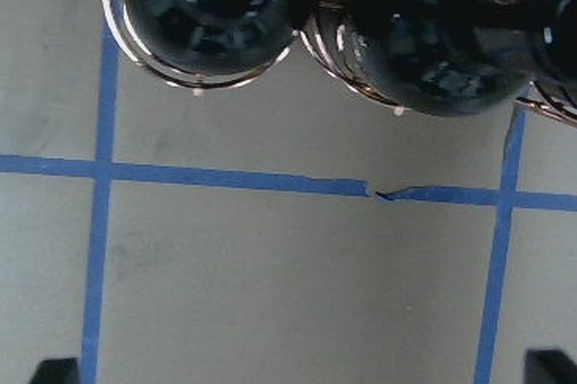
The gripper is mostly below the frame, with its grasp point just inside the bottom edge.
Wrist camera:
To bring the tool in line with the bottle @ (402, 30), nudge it right.
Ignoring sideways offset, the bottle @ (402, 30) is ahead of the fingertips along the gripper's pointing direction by 3.7 inches.
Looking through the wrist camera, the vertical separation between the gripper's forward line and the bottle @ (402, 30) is 2.9 inches up.
